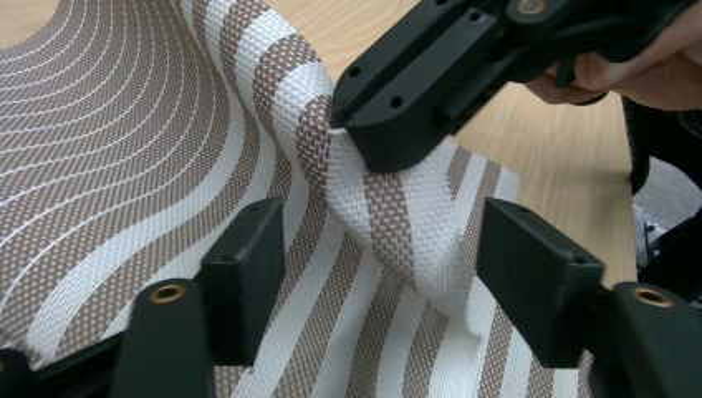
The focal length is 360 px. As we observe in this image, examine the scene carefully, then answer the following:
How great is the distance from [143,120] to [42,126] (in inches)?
1.88

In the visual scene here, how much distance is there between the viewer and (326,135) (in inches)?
3.57

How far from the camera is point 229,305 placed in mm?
70

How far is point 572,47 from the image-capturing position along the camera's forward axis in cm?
9.6

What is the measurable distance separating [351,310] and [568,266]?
0.365ft

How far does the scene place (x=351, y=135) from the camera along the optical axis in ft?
0.288

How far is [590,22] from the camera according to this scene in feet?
0.309

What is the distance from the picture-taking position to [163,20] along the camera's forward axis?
0.860 feet

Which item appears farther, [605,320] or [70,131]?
[70,131]

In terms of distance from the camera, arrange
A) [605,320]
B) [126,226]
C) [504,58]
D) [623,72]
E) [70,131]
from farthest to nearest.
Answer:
[70,131] > [126,226] > [623,72] > [504,58] > [605,320]

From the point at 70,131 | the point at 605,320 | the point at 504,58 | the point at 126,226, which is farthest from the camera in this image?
the point at 70,131

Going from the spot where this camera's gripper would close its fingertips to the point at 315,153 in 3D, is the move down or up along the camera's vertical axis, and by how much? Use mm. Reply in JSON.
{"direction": "up", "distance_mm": 19}

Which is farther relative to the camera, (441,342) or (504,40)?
(441,342)

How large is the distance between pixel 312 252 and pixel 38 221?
120mm

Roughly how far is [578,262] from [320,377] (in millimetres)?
111

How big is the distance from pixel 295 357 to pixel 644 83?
18.8 centimetres

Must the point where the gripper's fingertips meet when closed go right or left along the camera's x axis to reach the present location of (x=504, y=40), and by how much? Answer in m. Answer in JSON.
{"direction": "right", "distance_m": 0.030}

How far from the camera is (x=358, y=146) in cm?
9.1

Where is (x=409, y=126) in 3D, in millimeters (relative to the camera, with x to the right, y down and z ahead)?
(14, -17, 84)

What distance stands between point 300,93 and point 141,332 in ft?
0.222

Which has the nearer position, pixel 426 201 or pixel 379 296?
pixel 426 201

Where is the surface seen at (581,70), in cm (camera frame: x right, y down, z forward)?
(8.9, -4.9, 13.7)

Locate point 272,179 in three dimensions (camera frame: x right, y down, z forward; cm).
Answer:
(-4.4, -1.1, 20.0)

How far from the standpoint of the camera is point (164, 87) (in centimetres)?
23.0

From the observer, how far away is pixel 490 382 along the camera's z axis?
0.158m

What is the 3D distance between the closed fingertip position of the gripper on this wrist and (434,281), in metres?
0.024

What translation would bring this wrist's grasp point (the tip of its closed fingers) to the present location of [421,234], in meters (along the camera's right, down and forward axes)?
(0.010, 0.002, -0.012)
